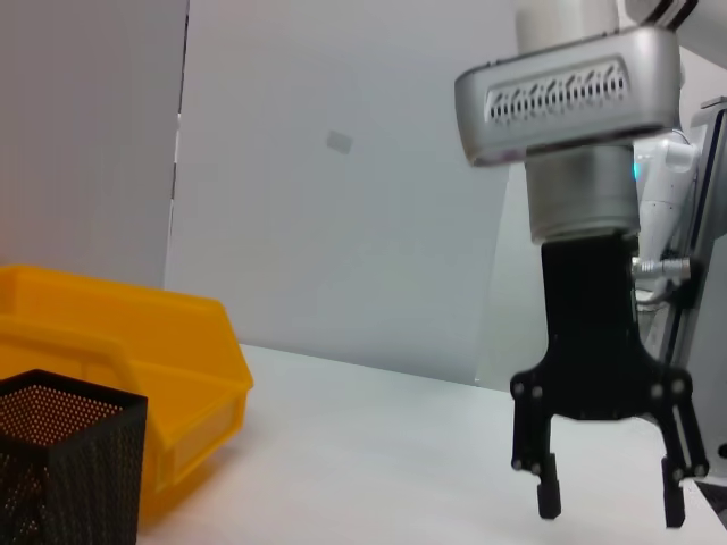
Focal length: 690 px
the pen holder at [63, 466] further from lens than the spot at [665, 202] nope
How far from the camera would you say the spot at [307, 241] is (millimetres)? The spot at [307, 241] has a depth from the camera of 837 mm.
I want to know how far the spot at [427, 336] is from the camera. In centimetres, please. In camera coordinates, the spot at [427, 336] has a depth of 83.8 cm.
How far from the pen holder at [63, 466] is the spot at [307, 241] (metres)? The pen holder at [63, 466] lies at a distance from the spot at [307, 241] of about 0.556 m.
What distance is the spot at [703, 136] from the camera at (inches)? The z-distance from the camera to the spot at [703, 136] is 73.6 in.
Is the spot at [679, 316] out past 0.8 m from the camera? yep
